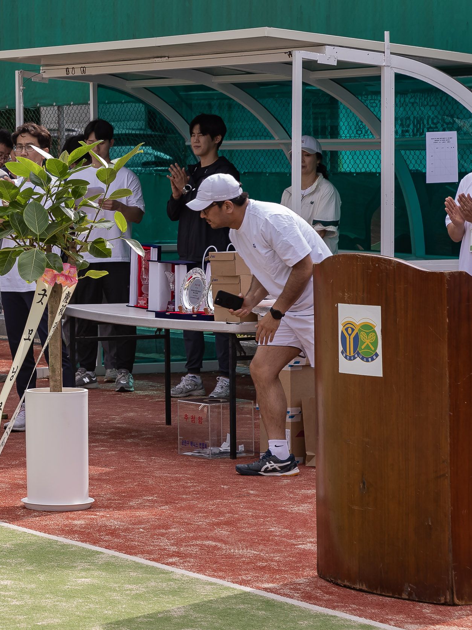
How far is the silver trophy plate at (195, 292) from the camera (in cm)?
1322.4
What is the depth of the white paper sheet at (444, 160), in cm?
1556.6
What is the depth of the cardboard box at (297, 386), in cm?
1224.4
